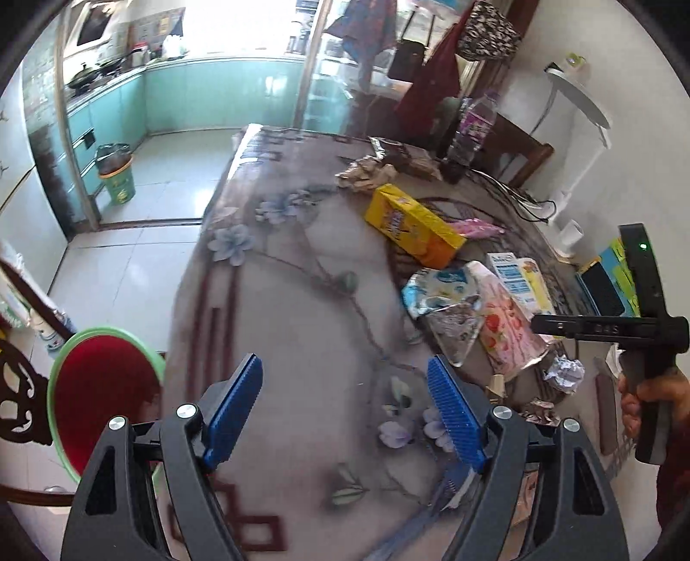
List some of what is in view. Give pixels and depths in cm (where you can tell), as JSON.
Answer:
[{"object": "long yellow box", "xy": [414, 225], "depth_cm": 32.6}, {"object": "carved wooden chair", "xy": [37, 416]}, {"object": "pink wrapper", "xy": [475, 227], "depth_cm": 40.3}, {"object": "flowered tablecloth", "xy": [302, 302], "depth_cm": 27.2}, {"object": "tall bottle", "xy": [470, 130], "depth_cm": 43.5}]

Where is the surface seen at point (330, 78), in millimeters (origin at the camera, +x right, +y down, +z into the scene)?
(-61, -831, 795)

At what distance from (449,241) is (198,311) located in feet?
0.97

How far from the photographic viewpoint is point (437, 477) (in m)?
0.20

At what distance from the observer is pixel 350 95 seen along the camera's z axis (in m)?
0.88

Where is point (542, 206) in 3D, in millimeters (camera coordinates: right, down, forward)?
(600, -256, 613)

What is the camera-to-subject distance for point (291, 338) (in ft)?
0.81

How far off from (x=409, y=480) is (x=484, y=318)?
20.4cm

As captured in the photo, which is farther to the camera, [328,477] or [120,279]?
[120,279]

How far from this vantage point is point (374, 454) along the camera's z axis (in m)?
0.20

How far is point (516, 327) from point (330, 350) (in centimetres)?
21.6

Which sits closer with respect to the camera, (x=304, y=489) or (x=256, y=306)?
(x=304, y=489)

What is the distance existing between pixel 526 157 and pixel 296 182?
0.80m

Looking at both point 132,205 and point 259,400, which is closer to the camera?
point 259,400

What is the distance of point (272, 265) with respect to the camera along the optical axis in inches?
11.44

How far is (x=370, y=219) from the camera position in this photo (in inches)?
14.33

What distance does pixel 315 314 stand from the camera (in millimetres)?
268

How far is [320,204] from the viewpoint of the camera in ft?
1.23
